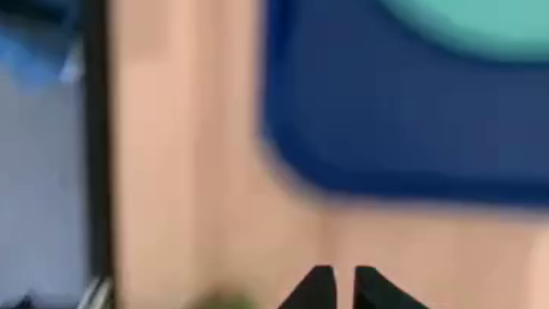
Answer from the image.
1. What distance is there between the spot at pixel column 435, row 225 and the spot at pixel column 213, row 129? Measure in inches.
It comes to 7.3 inches.
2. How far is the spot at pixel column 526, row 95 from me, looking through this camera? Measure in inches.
The spot at pixel column 526, row 95 sits about 13.4 inches away.
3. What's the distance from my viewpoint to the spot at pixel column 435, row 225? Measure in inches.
14.3 inches.
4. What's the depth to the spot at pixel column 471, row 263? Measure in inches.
It's about 14.1 inches away.
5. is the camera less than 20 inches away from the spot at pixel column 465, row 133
Yes.
